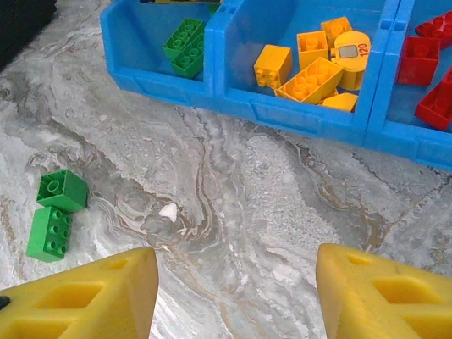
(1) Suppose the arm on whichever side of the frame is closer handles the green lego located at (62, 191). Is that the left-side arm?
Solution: Yes.
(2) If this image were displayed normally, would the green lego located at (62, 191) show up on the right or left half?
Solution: Left.
